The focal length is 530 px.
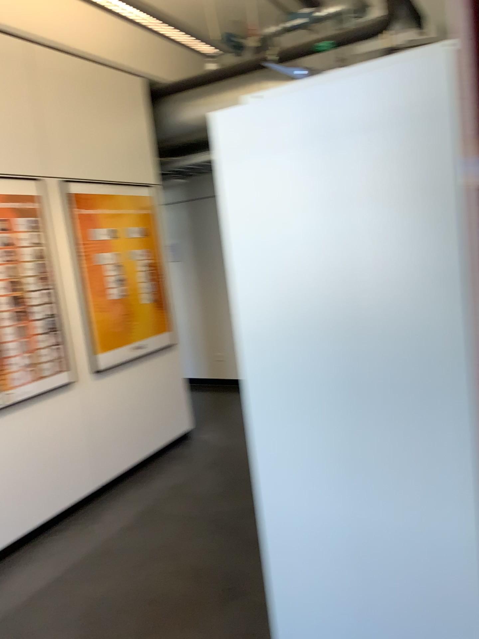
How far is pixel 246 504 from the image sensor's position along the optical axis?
10.7 feet

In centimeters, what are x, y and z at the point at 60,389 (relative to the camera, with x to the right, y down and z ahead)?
(-111, 48, 330)

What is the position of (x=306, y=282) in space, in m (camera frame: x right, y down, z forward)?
(0.15, -0.07, 1.15)

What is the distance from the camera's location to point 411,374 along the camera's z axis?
3.53 ft

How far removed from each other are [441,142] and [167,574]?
7.99 feet

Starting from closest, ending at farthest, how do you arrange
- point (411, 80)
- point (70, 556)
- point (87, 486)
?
point (411, 80) → point (70, 556) → point (87, 486)

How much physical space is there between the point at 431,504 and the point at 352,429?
0.71ft

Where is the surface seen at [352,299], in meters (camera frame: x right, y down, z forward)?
(0.24, -0.03, 1.11)

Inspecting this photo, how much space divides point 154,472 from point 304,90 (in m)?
3.31

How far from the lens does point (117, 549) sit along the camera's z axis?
116 inches

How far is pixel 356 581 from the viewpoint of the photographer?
122 centimetres

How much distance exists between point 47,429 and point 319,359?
252 cm

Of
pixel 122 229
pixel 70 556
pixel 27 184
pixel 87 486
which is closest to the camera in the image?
pixel 70 556

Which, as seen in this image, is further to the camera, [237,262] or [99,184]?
[99,184]

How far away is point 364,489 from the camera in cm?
117

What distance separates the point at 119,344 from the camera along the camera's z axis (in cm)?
378

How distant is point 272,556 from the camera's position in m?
1.33

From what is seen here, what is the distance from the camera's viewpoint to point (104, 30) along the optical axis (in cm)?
364

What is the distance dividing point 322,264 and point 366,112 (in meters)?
0.31

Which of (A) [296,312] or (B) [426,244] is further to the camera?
(A) [296,312]

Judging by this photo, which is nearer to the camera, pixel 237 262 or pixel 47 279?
pixel 237 262

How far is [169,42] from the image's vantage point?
420 cm

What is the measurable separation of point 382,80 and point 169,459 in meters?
3.52
